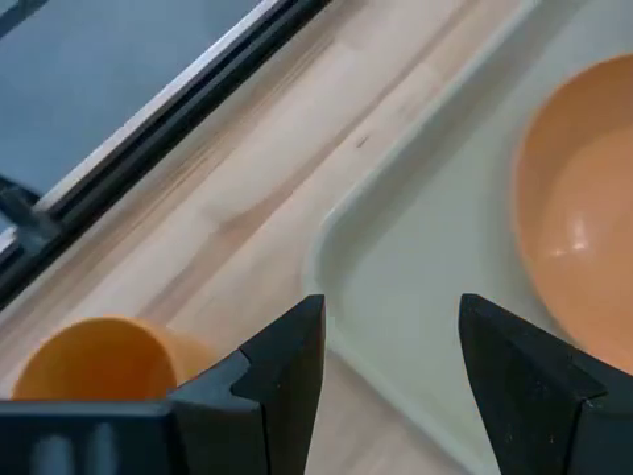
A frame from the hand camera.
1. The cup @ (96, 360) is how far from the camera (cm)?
Maybe 23.8 centimetres.
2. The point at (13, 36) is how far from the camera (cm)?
Maybe 157.7 centimetres.
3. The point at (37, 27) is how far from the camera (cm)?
Maybe 158.7 centimetres.
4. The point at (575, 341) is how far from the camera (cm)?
Maybe 25.2 centimetres.
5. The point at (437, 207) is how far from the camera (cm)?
Maybe 31.3 centimetres.
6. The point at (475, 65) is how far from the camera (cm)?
Maybe 33.0 centimetres.
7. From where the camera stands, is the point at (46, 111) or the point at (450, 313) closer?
The point at (450, 313) is closer.
